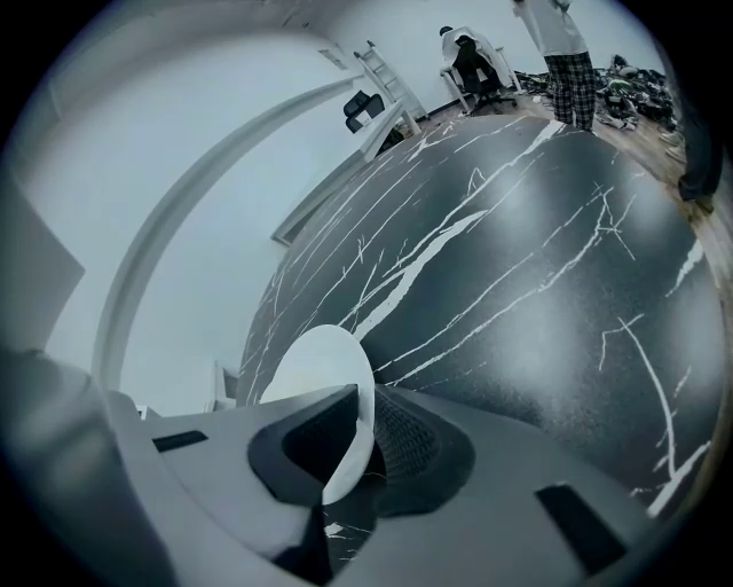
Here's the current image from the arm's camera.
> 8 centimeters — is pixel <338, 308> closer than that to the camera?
No
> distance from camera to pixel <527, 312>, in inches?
2.9 inches
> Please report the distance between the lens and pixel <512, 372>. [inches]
2.7 inches
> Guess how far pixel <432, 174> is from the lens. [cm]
18.9 centimeters
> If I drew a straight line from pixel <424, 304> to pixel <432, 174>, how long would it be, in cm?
18.0 centimeters
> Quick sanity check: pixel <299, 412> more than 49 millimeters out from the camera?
Yes
